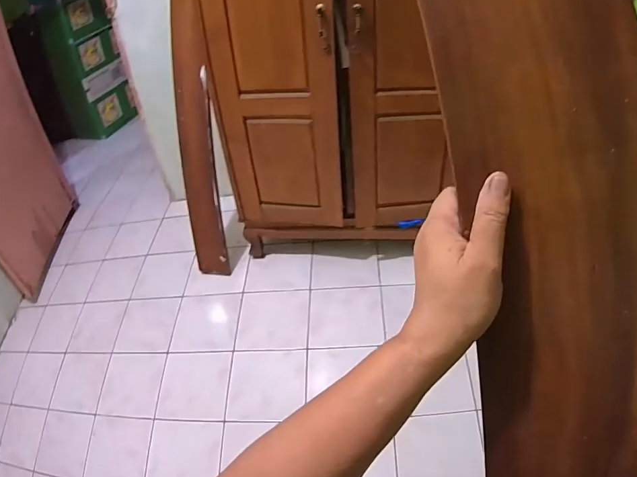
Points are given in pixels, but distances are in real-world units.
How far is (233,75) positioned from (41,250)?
1.50 m

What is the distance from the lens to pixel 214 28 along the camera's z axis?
3.867 feet

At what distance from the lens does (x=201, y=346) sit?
153.1cm

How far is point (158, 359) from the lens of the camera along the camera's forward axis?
1.49 metres

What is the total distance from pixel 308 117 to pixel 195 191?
572mm

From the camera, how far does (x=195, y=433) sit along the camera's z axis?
1.29 meters

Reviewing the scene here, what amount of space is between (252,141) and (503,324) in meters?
1.29

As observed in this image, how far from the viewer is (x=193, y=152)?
1562 mm

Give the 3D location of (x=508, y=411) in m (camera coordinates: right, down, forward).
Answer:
(0.142, 0.128, 0.268)

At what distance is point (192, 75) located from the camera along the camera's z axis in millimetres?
1413

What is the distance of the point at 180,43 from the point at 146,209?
1124mm

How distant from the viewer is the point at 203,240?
1.71 m

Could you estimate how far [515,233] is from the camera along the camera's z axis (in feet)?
0.82

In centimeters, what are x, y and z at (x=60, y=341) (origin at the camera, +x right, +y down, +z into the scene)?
(-117.6, 40.9, 155.9)

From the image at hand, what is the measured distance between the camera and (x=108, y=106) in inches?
116.91

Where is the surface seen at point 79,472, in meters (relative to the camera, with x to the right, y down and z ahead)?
(-0.897, 0.787, 1.127)
